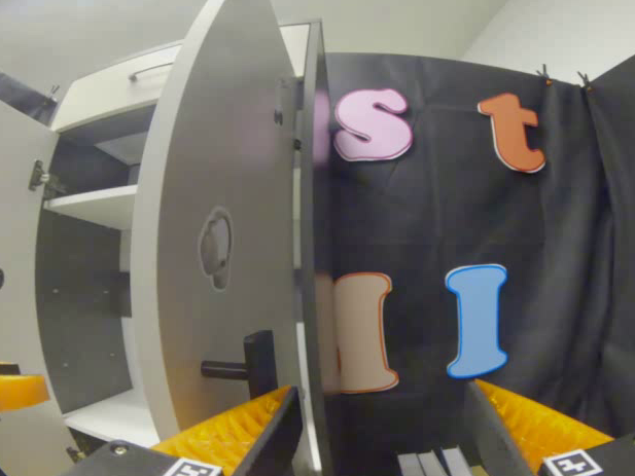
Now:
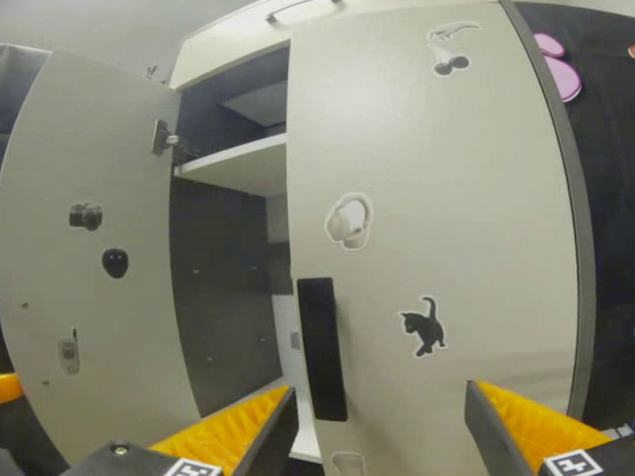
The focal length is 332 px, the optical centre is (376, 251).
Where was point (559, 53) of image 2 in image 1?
[400, 110]
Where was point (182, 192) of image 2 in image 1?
[48, 223]
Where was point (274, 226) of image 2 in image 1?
[123, 257]
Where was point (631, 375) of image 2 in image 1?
[447, 408]
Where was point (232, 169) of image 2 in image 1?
[93, 206]
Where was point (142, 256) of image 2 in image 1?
[14, 274]
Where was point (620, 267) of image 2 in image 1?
[428, 312]
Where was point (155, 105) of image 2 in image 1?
[37, 145]
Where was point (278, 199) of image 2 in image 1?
[127, 234]
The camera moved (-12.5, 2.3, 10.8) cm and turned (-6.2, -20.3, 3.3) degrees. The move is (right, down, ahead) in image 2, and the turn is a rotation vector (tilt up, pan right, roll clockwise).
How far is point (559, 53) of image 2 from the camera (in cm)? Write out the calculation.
In image 1: (400, 110)
Lens distortion: too large to triangulate
Estimated depth ≈ 55.1 cm
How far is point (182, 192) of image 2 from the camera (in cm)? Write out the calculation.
In image 1: (48, 223)
Lens distortion: too large to triangulate
Estimated depth ≈ 43.8 cm
